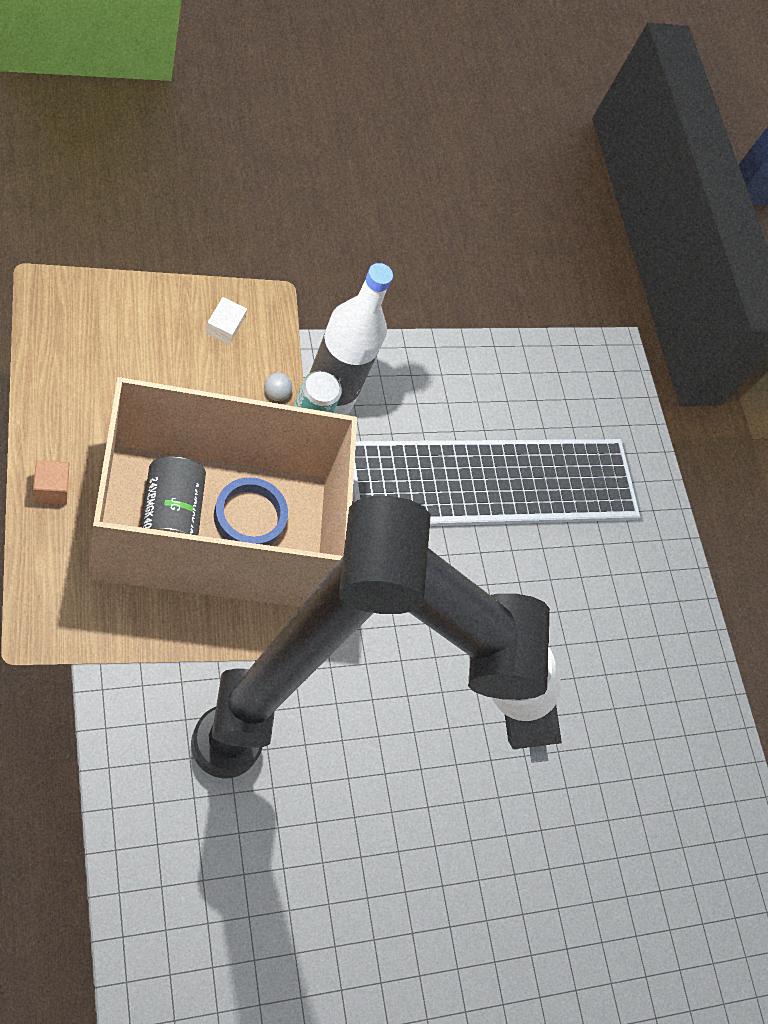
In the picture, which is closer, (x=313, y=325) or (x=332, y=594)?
(x=332, y=594)

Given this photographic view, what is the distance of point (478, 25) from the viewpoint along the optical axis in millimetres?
3169

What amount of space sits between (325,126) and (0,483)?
48.45 inches

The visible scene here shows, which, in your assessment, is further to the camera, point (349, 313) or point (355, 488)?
point (355, 488)

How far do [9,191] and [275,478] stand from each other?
1.344 metres

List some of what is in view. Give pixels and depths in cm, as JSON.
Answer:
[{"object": "can", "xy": [174, 495], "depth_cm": 148.1}]

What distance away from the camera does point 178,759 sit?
142.4 centimetres

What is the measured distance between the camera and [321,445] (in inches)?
60.91

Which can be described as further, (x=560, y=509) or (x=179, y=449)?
(x=560, y=509)

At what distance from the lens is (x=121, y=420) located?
150.9cm

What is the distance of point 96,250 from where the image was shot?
8.415ft

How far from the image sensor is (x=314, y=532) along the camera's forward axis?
1592mm

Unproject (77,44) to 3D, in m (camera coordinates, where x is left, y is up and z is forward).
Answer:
(0.696, 1.062, 2.661)

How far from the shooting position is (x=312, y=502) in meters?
1.610

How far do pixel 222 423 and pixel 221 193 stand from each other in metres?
1.373

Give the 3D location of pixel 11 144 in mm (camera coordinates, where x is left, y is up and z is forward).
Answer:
(834, 823, 2623)

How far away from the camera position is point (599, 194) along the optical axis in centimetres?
302.2

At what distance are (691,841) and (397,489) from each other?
2.016 feet
